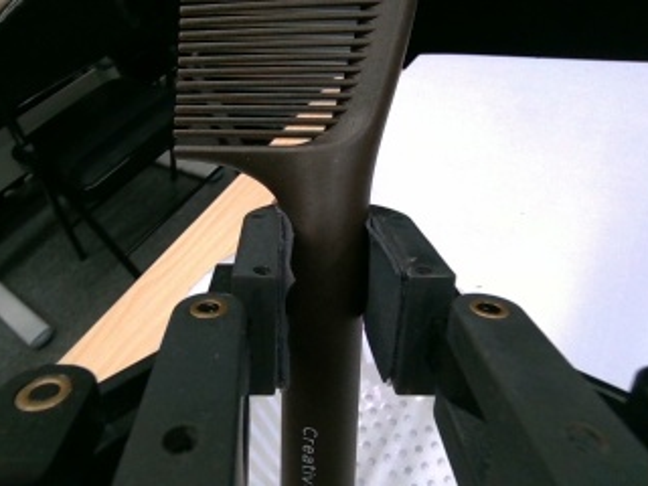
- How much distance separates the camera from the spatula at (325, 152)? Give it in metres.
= 0.094
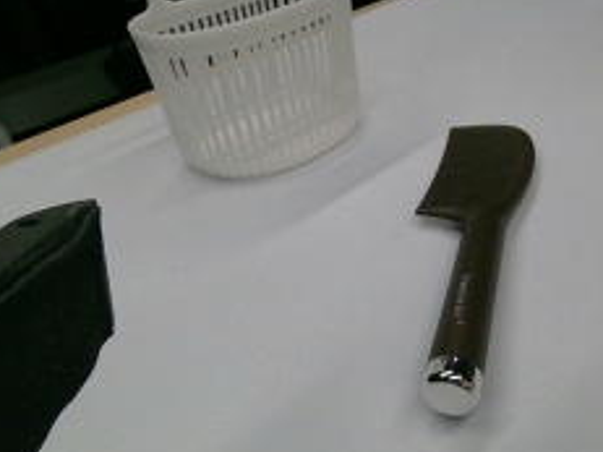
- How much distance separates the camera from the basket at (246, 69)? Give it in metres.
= 0.308
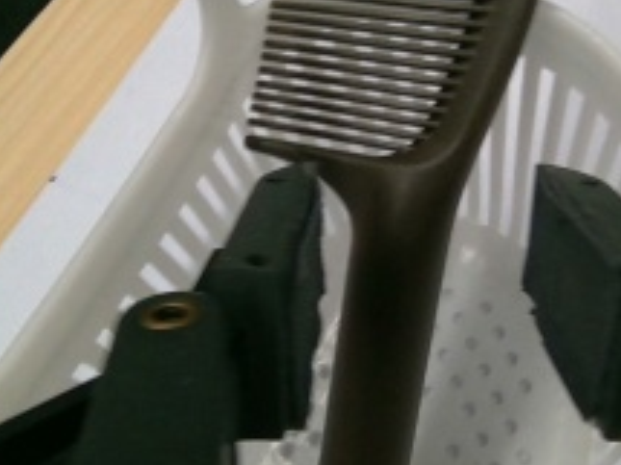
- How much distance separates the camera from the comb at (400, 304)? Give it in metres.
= 0.099
